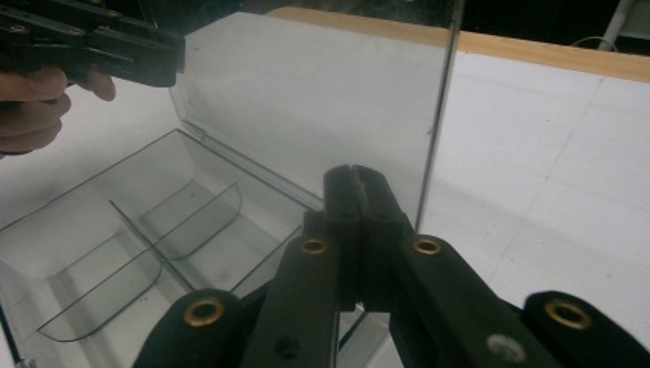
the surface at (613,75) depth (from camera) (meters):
0.283
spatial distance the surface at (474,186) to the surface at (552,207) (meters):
0.044
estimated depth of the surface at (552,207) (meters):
0.195
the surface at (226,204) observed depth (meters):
0.232
